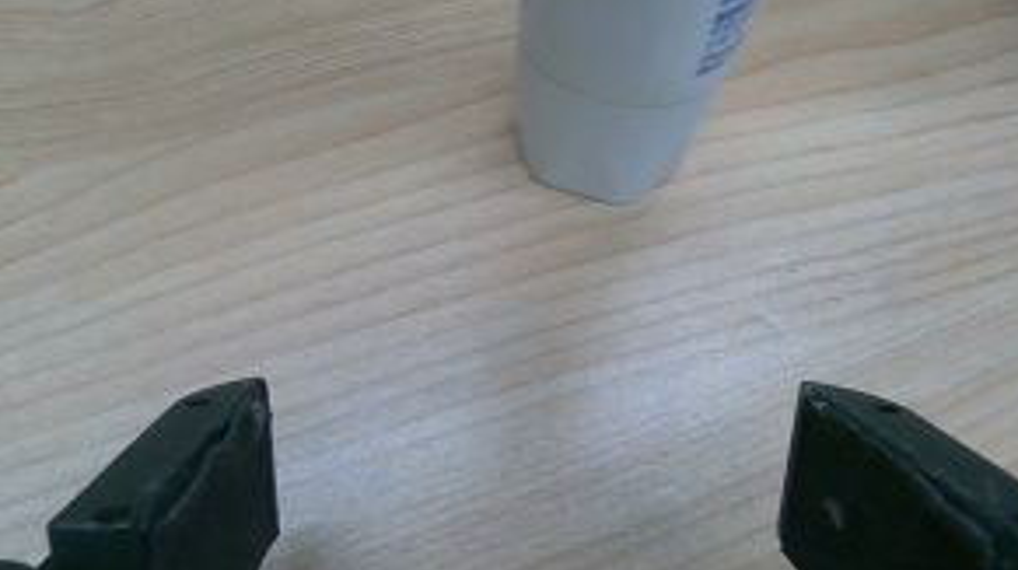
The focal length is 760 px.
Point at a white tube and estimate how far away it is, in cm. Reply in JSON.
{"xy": [631, 26], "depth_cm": 11.5}
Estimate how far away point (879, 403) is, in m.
0.09
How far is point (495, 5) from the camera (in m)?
0.18
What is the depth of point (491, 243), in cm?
14.3
